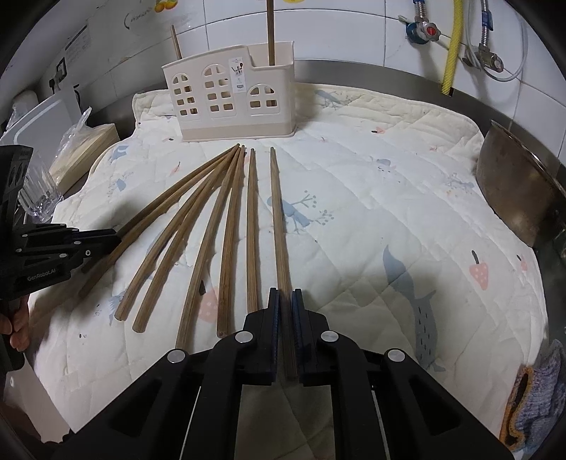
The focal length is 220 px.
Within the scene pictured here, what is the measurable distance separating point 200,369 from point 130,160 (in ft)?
1.252

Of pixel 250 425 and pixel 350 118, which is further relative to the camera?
pixel 350 118

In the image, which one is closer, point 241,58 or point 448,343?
point 448,343

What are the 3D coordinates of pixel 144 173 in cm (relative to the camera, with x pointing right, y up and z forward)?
(-19.8, 9.6, 25.6)

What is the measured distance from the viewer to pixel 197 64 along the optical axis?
0.664 ft

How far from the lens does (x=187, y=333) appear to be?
0.113 meters

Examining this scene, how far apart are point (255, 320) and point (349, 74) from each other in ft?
1.251

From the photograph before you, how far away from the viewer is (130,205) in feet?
0.683

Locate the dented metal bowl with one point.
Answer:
(520, 184)

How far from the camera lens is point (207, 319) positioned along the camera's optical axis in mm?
120

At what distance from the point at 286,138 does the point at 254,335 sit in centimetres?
27.2

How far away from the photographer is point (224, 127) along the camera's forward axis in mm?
280

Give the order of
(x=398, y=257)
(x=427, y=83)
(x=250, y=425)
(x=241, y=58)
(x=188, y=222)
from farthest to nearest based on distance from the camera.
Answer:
1. (x=427, y=83)
2. (x=241, y=58)
3. (x=188, y=222)
4. (x=398, y=257)
5. (x=250, y=425)

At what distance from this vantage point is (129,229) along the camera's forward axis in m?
0.177

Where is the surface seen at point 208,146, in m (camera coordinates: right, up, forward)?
(-0.109, 0.138, 0.286)

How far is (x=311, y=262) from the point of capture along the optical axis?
5.69 inches

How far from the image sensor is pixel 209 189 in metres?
0.204

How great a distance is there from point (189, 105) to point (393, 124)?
1.074 feet
